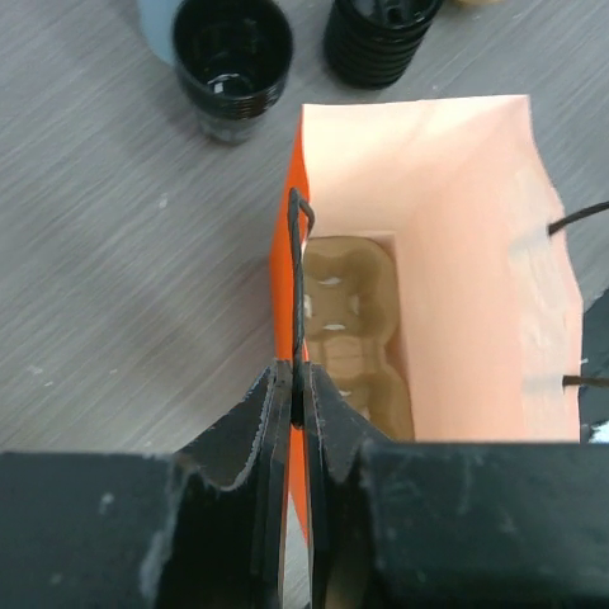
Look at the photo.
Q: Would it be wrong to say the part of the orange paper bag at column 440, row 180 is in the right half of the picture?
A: no
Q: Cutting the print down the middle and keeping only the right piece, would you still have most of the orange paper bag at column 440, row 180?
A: yes
